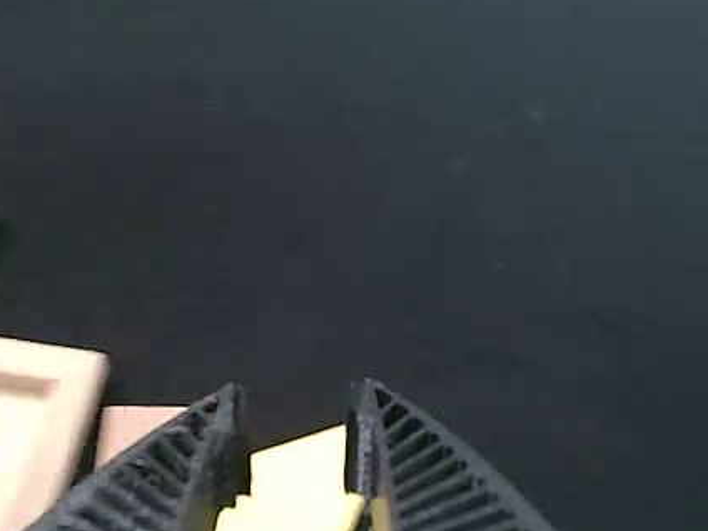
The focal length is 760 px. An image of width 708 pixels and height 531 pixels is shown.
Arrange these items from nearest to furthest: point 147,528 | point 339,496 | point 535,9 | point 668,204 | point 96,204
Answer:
point 147,528 → point 339,496 → point 96,204 → point 668,204 → point 535,9

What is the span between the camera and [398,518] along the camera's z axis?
0.326 feet

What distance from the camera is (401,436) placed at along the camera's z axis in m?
0.120

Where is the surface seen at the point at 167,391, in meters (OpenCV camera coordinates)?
(-0.050, 0.034, 0.200)

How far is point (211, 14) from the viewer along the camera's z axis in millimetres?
294

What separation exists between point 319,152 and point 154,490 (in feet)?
0.566

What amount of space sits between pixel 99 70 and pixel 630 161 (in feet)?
0.629

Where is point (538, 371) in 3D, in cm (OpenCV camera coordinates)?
(5.2, 3.0, 22.0)

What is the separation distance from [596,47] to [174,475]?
0.880 ft

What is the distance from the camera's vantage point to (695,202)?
0.886ft

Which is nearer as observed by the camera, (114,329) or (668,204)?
(114,329)

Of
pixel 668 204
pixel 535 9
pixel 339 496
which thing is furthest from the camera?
pixel 535 9

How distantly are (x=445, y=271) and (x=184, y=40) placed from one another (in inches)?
5.28

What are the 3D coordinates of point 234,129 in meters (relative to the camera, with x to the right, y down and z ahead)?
(-0.041, -0.047, 0.259)

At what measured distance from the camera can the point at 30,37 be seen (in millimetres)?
273

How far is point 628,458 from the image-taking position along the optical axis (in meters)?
0.209

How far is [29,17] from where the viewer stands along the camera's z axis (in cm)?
27.9

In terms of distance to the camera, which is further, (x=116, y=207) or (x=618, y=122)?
(x=618, y=122)

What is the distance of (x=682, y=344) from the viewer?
23.3cm

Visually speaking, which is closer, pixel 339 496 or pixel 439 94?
pixel 339 496

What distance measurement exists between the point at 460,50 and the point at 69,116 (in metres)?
0.150

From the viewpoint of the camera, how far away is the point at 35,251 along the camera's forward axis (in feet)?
0.722

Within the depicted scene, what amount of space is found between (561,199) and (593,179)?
0.017 m
